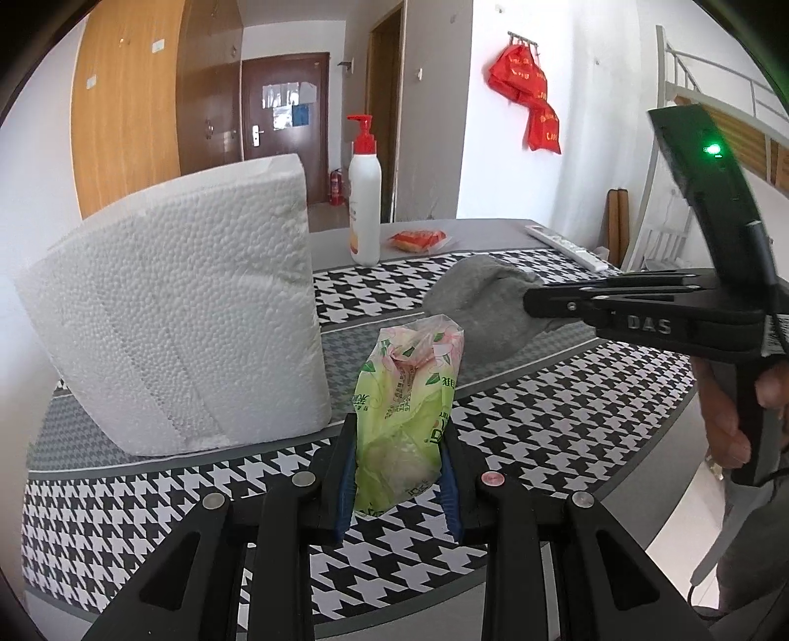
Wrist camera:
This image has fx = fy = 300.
I'm wondering whether the green tissue pack is less wide than 1.4 cm. Answer yes or no.
=> no
Of the green tissue pack and the white foam block, which has the smaller depth?
=> The green tissue pack is closer.
what depth is the houndstooth desk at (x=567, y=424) at
(Unit: centimeters)
=> About 22.1 cm from the camera.
